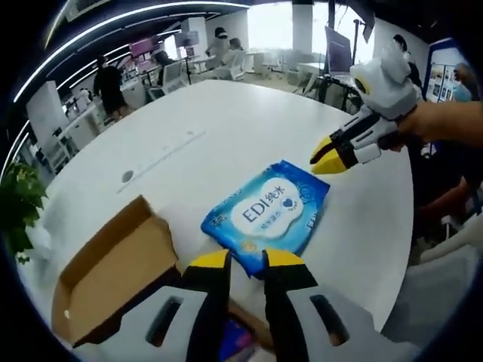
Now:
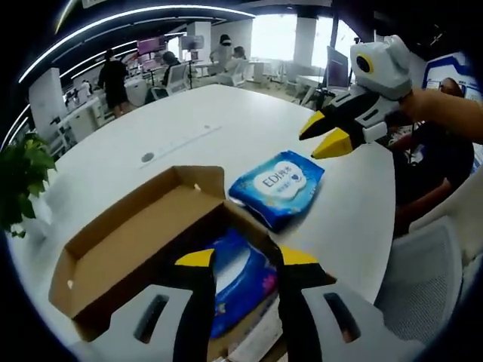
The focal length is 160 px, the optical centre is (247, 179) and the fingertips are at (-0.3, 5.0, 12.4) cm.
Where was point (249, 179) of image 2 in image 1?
[225, 210]
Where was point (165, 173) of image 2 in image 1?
[132, 205]
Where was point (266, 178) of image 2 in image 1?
[248, 208]
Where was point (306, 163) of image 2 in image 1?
[304, 178]
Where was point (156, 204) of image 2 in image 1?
[128, 240]
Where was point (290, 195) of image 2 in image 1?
[278, 233]
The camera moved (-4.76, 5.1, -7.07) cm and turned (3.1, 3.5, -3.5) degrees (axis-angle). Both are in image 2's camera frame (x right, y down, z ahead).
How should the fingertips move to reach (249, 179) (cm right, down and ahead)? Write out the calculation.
In image 1: (225, 210)
Lens distortion: small
Without the rotation = (225, 210) rotated by (-3.1, -3.5, 3.5) degrees = (212, 218)
Disparity in y = 218 − 179 = 39 px
Pixels from centre = 218 − 179 = 39 px
Depth = (focal length × move down − pixels from centre × move ahead) / disparity = (160 × 5.1 − 39 × (-7.07)) / 39 = (816 − (-275.73)) / 39 = 1091.73 / 39 = 28.0 cm
Right of the camera = (x − centre x) × depth / focal length = (249 − 247) × 28.0 / 160 = 0.3 cm
Down from the camera = (y − centre y) × depth / focal length = (179 − 179) × 28.0 / 160 = 0.0 cm
From the fingertips = (right, down, depth) − fingertips = (0.3, 0.0, 28.0) − (-0.3, 5.0, 12.4) = (0.6, -5.0, 15.6) cm
Would closing now pinch that exact spot? no
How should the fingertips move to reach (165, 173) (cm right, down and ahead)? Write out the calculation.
In image 1: (132, 205)
Lens distortion: too large to triangulate
Depth by eye ≈ 26.8 cm
Right of the camera ≈ -15.1 cm
Down from the camera ≈ -1.1 cm
From the fingertips = (right, down, depth) − fingertips = (-15.1, -1.1, 26.8) − (-0.3, 5.0, 12.4) = (-14.8, -6.1, 14.4) cm
Would closing now pinch that exact spot? no
